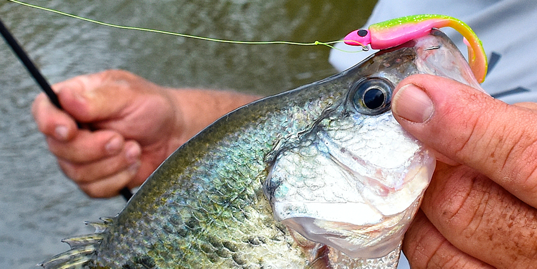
Operator: Camera distance of the fishing lure (cm)? Format: JSON
Robot: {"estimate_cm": 26.3}
Operator: So how far away from us is the surface at (343,186) in this picture (cm)? Format: JSON
Robot: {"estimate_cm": 26.6}
Operator: How far does the camera sit from the surface at (337,213) (cm)? Format: JSON
Robot: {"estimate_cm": 26.3}
Operator: The surface at (478,210): less than 70cm from camera? Format: JSON
Robot: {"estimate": true}
Operator: Judging from the image, how far is the surface at (343,186) from the fishing lure located at (417,30) (cm)? Format: JSON
Robot: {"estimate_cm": 6.6}
Operator: For the log: distance between the surface at (337,213) and the surface at (434,135) (cm)? Format: JSON
Robot: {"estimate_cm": 4.7}
Operator: Checking: how far is the surface at (434,135) from my camera right now (cm)? Format: JSON
Robot: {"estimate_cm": 25.7}
